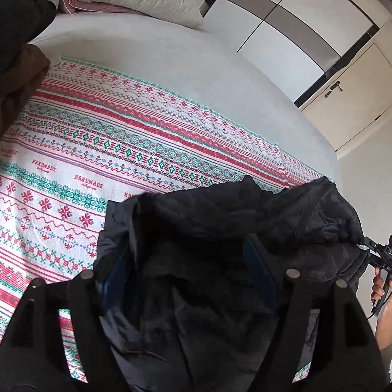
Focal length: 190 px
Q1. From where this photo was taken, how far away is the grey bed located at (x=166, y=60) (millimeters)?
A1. It's roughly 449 mm from the lens.

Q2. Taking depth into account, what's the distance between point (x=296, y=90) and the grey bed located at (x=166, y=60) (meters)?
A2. About 1.86 m.

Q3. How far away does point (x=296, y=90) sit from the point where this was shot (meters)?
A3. Its depth is about 1.61 m.

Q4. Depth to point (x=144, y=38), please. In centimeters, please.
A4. About 48 cm from the camera.

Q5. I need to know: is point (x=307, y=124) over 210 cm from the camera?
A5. No.

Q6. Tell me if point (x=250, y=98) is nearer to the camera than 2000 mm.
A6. Yes.

